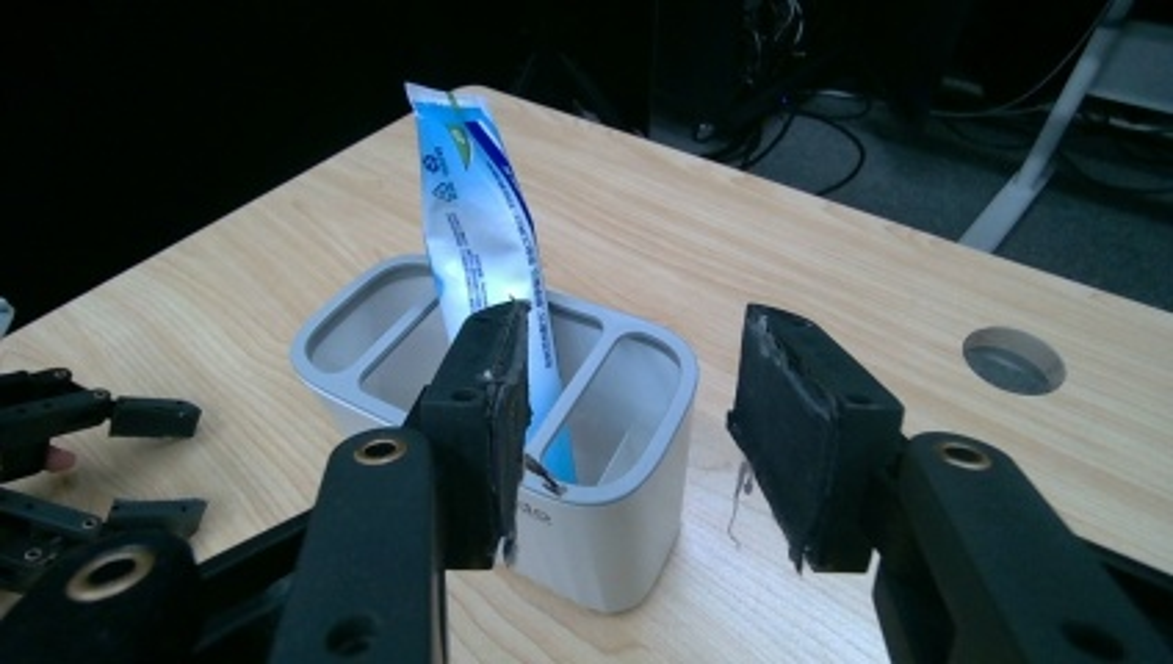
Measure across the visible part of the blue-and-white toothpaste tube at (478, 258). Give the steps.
Physical span ≈ 4.0 cm
Opposite edges: (433, 268), (536, 247)
Apparent span = √((536 − 433)² + (268 − 247)²) = 105 px
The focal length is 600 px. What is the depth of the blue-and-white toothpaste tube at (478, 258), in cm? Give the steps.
Depth = focal length × physical span / apparent span = 600 × 4.0 / 105 = 22.9 cm
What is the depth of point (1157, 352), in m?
0.327
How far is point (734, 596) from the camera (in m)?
0.261
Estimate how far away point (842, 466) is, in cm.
7.4
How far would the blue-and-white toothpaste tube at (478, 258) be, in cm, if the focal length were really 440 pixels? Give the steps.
Depth = focal length × physical span / apparent span = 440 × 4.0 / 105 = 16.8 cm
